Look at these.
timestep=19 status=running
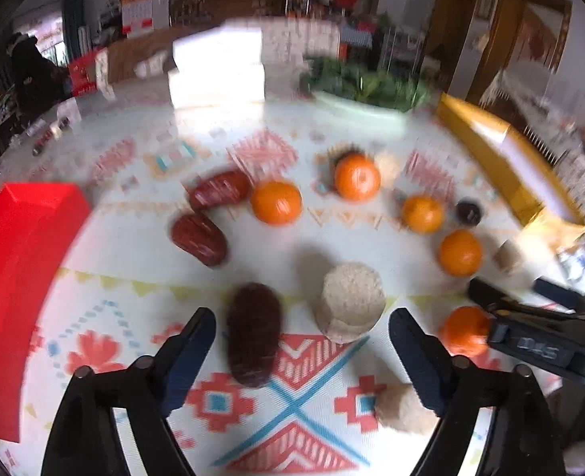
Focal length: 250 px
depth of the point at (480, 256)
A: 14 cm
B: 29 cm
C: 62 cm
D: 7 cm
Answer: A: 14 cm
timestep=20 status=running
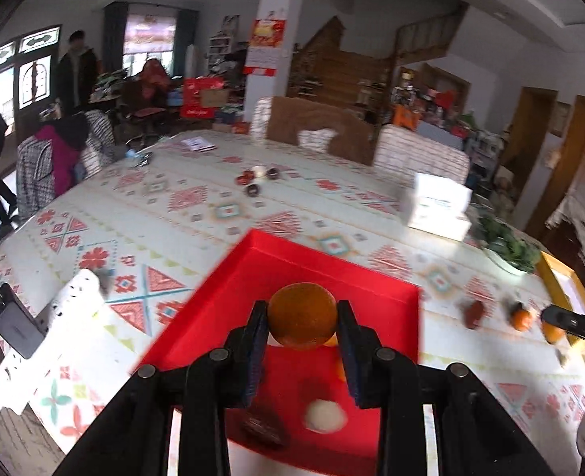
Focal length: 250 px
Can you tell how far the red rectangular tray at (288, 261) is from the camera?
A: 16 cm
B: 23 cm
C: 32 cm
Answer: C: 32 cm
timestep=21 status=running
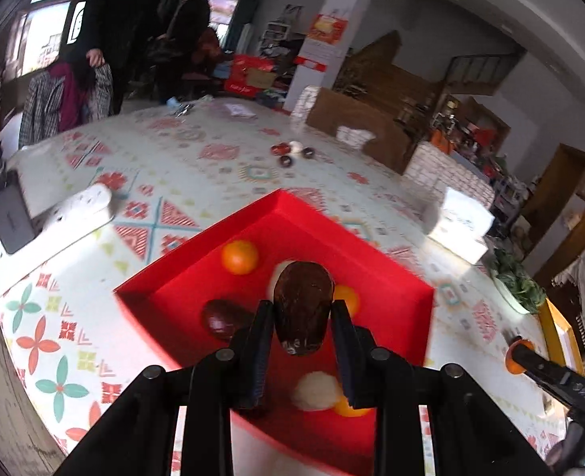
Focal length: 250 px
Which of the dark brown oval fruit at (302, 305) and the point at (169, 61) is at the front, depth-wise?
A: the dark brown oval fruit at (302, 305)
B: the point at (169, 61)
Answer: A: the dark brown oval fruit at (302, 305)
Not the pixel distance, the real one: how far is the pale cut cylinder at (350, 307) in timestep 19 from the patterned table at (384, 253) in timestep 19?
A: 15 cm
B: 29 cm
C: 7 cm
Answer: C: 7 cm
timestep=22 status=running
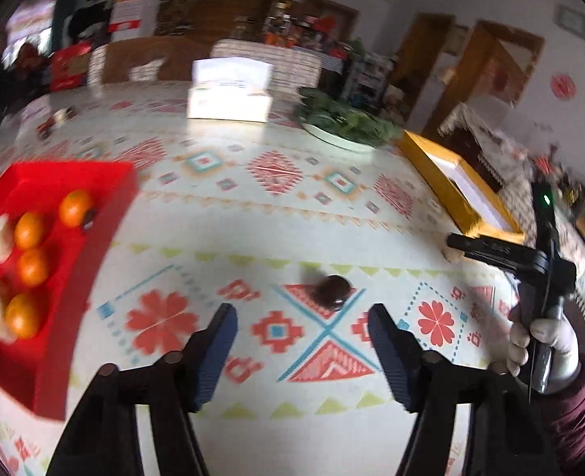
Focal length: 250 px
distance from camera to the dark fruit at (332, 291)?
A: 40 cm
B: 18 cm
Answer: B: 18 cm
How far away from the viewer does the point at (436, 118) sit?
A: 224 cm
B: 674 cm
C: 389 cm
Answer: A: 224 cm
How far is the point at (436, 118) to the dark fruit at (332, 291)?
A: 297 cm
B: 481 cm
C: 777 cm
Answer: A: 297 cm
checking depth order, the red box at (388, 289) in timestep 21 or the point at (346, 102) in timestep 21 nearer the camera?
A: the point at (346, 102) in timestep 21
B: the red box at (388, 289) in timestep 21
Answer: B: the red box at (388, 289) in timestep 21
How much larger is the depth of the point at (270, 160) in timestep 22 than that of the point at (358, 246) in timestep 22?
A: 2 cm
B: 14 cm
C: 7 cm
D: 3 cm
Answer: C: 7 cm
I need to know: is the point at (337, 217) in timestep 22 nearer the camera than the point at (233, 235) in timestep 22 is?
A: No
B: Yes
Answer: A: No
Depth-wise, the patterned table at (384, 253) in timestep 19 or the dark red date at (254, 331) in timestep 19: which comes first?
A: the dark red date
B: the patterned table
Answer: A: the dark red date
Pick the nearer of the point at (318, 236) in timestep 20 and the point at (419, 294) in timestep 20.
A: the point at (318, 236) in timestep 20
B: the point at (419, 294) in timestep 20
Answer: B: the point at (419, 294) in timestep 20
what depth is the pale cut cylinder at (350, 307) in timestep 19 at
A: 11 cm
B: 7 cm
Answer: A: 11 cm
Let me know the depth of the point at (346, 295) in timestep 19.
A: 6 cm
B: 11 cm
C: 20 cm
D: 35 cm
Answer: B: 11 cm
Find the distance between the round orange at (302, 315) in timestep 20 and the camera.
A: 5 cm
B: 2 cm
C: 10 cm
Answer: C: 10 cm
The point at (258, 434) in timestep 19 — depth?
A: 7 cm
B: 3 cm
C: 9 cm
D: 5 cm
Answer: C: 9 cm
